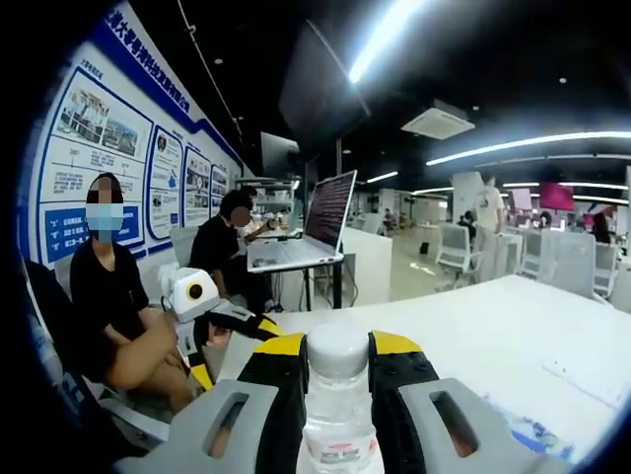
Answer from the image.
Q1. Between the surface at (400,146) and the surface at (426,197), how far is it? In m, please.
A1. 1.538 m

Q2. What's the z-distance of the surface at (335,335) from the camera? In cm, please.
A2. 10.5 cm

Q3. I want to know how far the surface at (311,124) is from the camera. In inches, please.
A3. 27.6 in

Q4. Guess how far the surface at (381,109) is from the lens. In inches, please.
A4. 115.6 in

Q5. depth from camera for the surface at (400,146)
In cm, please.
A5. 444.4 cm

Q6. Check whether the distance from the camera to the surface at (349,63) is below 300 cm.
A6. yes

